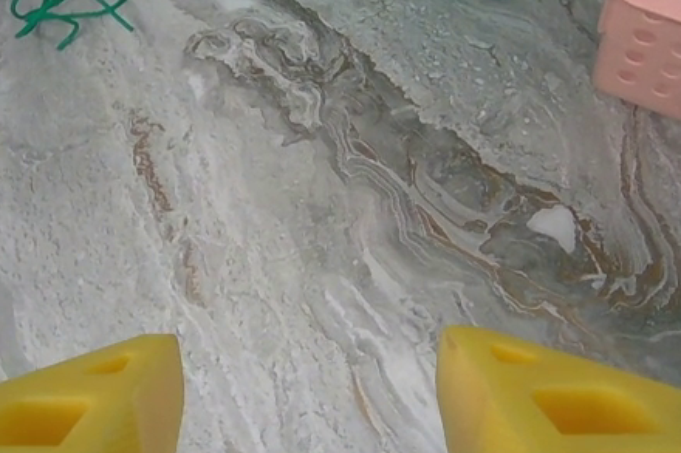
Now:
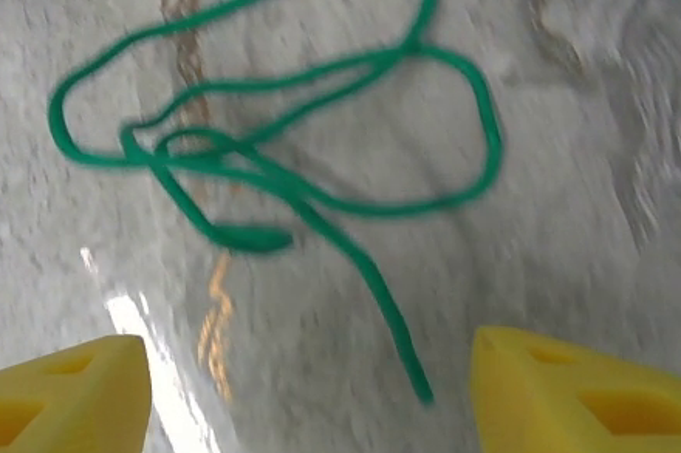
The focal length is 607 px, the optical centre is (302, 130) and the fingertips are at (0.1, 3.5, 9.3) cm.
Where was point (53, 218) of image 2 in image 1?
[104, 267]
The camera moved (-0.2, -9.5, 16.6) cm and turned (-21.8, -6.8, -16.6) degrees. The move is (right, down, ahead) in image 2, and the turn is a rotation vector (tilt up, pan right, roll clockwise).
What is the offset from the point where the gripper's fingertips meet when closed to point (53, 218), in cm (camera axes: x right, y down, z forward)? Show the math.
In image 1: (104, 267)
Lens distortion: small
Corrected for the turn = (104, 267) rotated by (21.8, 6.8, 16.6) degrees = (184, -15)
Disparity in y = -15 − 218 = -233 px
Pixels from centre = -15 − 130 = -145 px
Depth = (focal length × move down − pixels from centre × move ahead) ÷ disparity = (607 × (-9.5) − (-145) × 16.6) ÷ (-233) = (-5766.5 − (-2407)) ÷ (-233) = -3359.5 ÷ (-233) = 14.4 cm
Right of the camera = (x − centre x) × depth ÷ focal length = (53 − 302) × 14.4 ÷ 607 = -5.9 cm
Down from the camera = (y − centre y) × depth ÷ focal length = (218 − 130) × 14.4 ÷ 607 = 2.1 cm
Offset = (right, down, depth) − fingertips = (-5.9, 2.1, 14.4) − (0.1, 3.5, 9.3) = (-6.0, -1.4, 5.1) cm
If I closed now, would that point be between the fingertips? no
